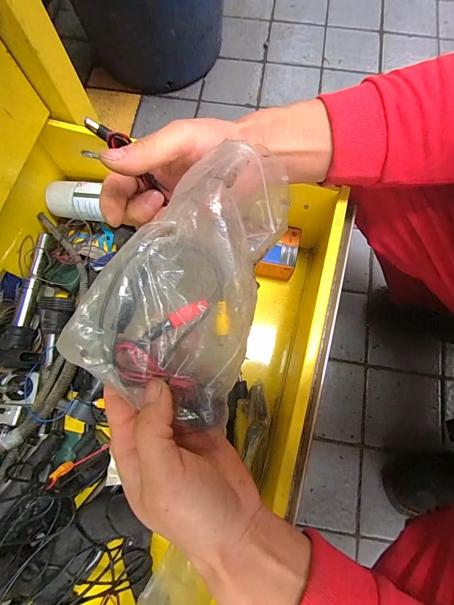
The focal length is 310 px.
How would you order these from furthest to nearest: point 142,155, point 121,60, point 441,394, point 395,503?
point 121,60 → point 441,394 → point 395,503 → point 142,155

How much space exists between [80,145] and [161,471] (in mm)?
411

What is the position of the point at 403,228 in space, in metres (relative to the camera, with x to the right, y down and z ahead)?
(0.215, -0.090, 0.378)

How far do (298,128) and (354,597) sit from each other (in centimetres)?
36.0

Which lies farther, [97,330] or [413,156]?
[413,156]

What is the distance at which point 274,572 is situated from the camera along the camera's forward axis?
19.7cm

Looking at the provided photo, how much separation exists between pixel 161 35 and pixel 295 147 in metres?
0.649

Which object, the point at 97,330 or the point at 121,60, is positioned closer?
the point at 97,330

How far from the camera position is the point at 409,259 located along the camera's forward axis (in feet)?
1.315

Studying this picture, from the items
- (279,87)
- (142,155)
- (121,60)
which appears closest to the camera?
(142,155)

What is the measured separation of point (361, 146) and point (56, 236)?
39.8 centimetres

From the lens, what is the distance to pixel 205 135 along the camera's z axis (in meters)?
0.243

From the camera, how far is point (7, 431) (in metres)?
0.374

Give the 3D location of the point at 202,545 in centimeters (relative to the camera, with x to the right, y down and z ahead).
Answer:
(-1.4, 14.0, 17.9)

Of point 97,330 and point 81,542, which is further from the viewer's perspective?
point 81,542

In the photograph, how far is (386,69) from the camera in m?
0.863

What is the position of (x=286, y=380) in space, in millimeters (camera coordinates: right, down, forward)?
(85, 111, 444)

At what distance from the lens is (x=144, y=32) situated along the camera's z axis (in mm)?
686

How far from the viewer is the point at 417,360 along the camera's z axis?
659 millimetres

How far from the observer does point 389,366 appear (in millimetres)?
657

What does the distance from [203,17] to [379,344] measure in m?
0.838

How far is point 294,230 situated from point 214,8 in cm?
66.0

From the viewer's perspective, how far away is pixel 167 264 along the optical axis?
0.220m
